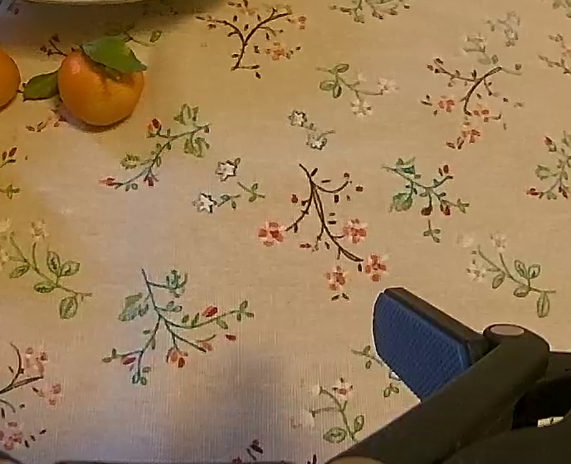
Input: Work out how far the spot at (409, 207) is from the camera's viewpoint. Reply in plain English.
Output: The camera sees the spot at (409, 207) at a depth of 271mm.
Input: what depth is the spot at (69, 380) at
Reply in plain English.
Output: In this image, the depth of the spot at (69, 380) is roughly 215mm.
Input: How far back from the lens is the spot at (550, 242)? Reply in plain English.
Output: The depth at the spot at (550, 242) is 276mm.
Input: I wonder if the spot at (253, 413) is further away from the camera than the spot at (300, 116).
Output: nope
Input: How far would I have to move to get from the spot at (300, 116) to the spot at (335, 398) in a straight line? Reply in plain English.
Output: Between the spot at (300, 116) and the spot at (335, 398), the distance is 132mm.
